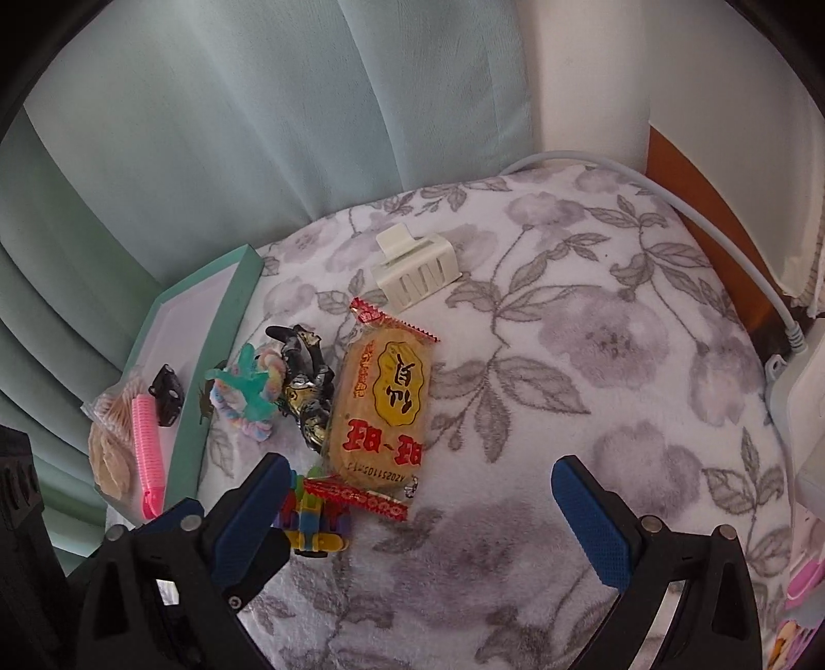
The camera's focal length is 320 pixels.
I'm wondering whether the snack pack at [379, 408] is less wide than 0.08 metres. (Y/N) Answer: Y.
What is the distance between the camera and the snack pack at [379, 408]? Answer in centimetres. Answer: The range from the camera to the snack pack at [379, 408] is 13.8 centimetres.
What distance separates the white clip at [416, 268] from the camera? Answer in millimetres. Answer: The white clip at [416, 268] appears at a camera distance of 182 millimetres.
